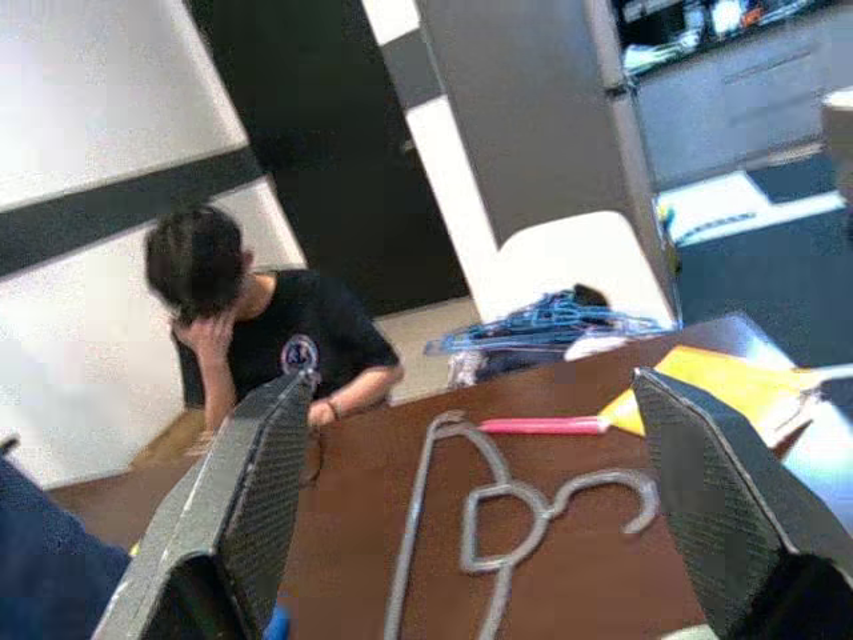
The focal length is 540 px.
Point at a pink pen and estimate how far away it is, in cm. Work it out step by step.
Location: (539, 427)
Endpoints: (479, 426), (609, 426)
Size in the image = 609 − 479 = 130 px
Physical size ≈ 13.5 cm
Distance from the camera = focal length × physical size ÷ size in the image = 540 × 13.5 ÷ 130 = 56.1 cm
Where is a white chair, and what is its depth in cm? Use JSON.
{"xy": [572, 266], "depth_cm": 95.7}
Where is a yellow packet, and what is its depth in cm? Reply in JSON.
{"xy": [719, 382], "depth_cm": 48.2}
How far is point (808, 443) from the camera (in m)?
0.394
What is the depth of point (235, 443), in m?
0.082
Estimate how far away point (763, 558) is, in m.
0.068
